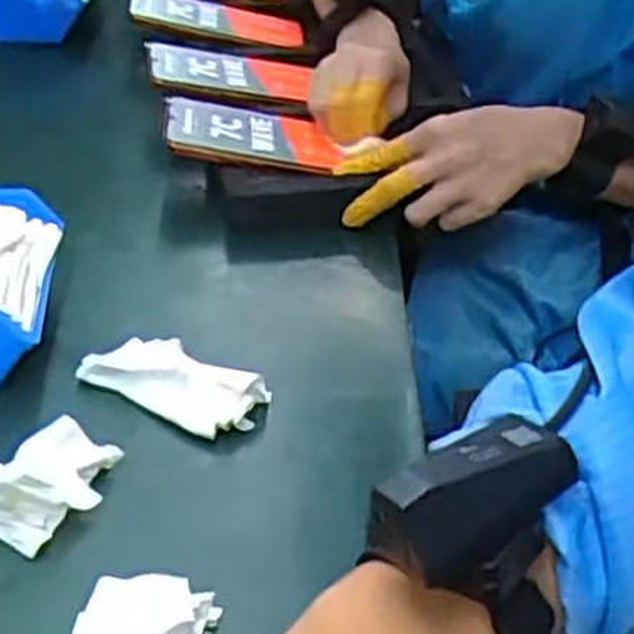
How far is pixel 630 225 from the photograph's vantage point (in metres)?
0.87

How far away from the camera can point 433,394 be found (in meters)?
0.92

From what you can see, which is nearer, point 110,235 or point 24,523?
point 24,523

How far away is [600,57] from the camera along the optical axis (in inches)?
29.31

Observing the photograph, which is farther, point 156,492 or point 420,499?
point 156,492

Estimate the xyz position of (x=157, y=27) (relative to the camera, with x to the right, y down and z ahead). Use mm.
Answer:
(-132, -241, 826)

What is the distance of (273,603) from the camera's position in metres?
0.49

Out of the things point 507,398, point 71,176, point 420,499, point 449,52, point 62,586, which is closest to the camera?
point 420,499

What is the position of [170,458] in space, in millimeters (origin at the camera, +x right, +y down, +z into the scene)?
(-76, 74, 528)

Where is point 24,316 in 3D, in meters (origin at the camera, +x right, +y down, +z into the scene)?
(-0.155, -0.001, 0.534)

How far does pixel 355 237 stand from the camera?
2.288ft

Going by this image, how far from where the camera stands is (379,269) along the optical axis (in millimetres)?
676

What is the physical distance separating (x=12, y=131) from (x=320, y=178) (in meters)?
0.32

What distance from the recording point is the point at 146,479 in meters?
0.52

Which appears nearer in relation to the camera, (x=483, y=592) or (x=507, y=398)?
(x=483, y=592)

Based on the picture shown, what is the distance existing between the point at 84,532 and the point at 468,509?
0.786 feet

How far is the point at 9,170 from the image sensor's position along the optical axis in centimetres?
82.4

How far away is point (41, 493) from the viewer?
482 millimetres

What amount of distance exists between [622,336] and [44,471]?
0.923ft

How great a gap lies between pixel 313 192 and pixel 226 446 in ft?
0.76

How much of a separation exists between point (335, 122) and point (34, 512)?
37.6cm

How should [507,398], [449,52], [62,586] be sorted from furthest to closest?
1. [449,52]
2. [62,586]
3. [507,398]

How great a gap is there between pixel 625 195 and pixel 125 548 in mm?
451
